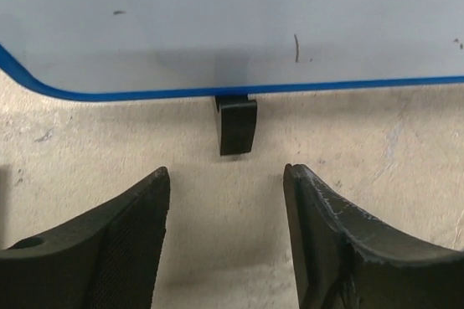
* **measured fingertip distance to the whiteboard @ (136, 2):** 8.4 centimeters
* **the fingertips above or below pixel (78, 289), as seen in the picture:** above
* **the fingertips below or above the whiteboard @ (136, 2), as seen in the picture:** below
